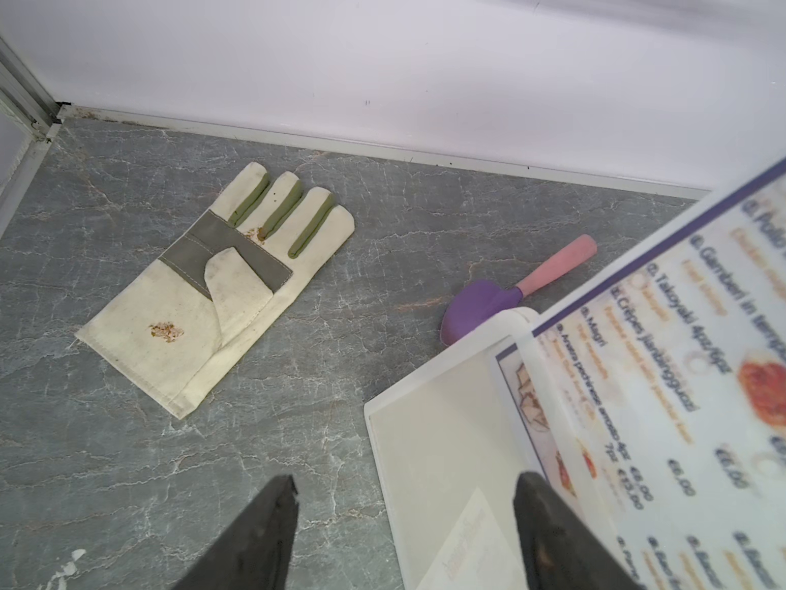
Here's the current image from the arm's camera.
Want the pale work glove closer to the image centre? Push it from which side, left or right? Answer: left
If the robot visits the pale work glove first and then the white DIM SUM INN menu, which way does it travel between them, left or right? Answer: right
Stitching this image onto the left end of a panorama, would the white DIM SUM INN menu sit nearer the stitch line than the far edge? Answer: yes
